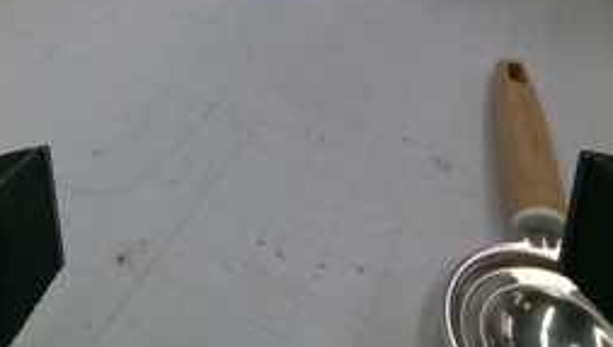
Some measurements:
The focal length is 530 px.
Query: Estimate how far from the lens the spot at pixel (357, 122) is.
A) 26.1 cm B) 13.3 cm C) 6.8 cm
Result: A)
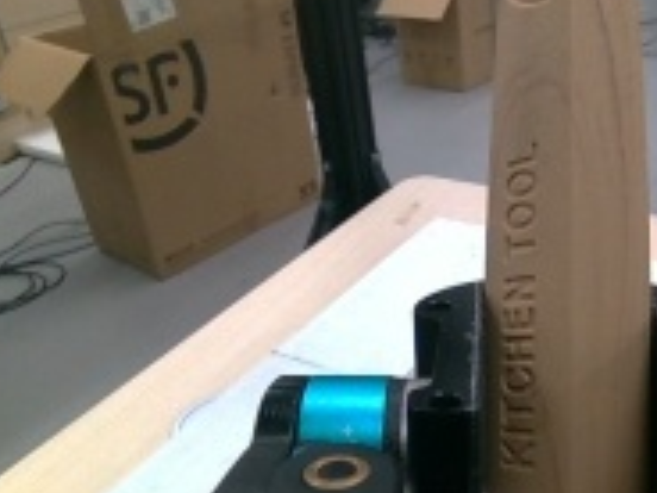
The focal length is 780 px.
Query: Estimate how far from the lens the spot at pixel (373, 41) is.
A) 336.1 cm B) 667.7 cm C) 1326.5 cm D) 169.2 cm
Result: A)
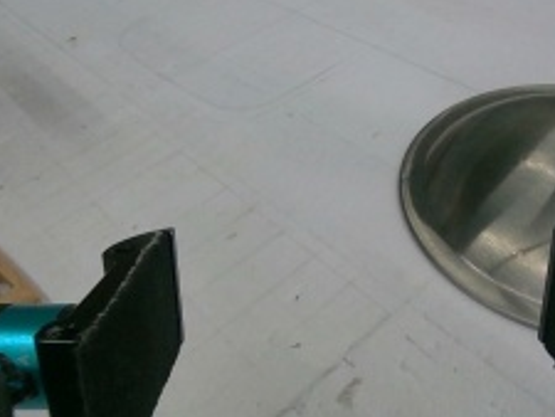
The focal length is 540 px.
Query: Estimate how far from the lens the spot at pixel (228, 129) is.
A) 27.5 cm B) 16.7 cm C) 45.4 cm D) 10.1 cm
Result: A)
